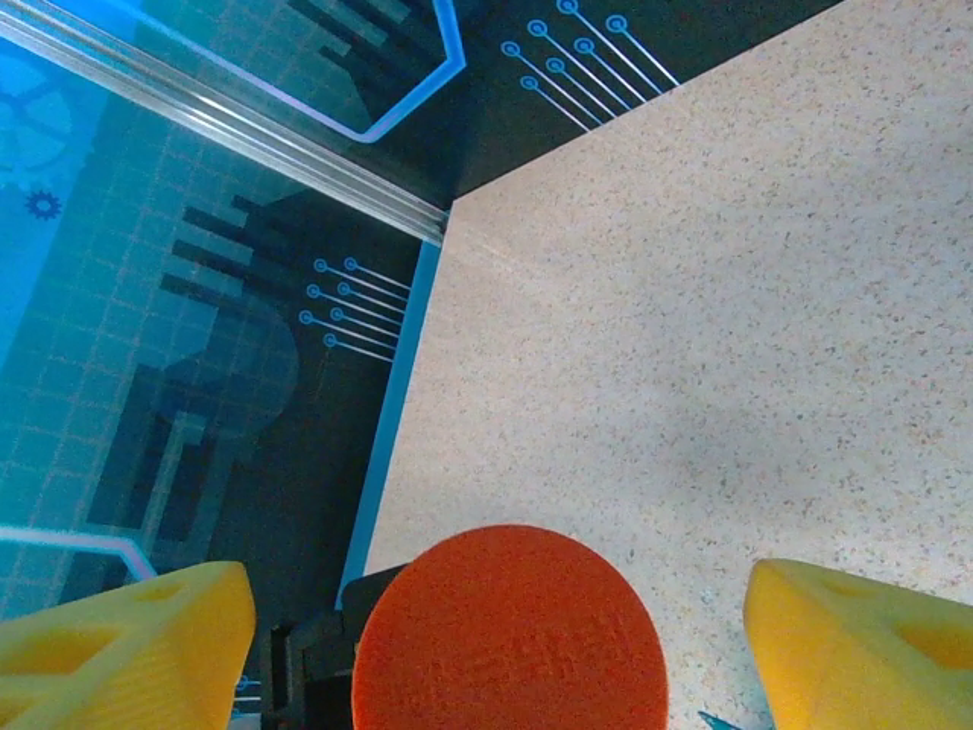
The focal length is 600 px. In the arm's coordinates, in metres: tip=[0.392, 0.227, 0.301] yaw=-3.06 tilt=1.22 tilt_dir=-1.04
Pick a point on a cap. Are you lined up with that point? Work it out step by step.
Cap: pixel (510, 631)
Spot straight below the gripper: (546, 599)
Error right in the image ≈ -0.005 m
Error up in the image ≈ -0.005 m
Image right, in the arm's axes = (cos(yaw), sin(yaw)) = (cos(-3.06), sin(-3.06)) = (-0.997, -0.082)
Image up, in the arm's axes = (-sin(yaw), cos(yaw)) = (0.082, -0.997)
Move = error right × image right + error up × image up = -0.005 × (-0.997, -0.082) + (-0.005) × (0.082, -0.997) = (0.005, 0.005) m
New position = tip + move = (0.392, 0.227) + (0.005, 0.005) = (0.397, 0.232) m
Length of the move = √(0.005² + 0.005²) = 0.007 m
Lined up (within 0.02 m)? 0.007 < 0.02, so yes
